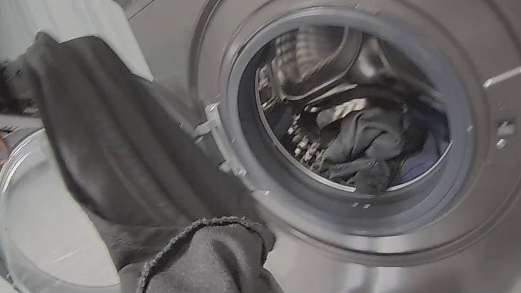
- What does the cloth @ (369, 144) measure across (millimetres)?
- About 115 mm, judging by the image.
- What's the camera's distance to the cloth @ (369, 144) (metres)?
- Its depth is about 0.453 m.
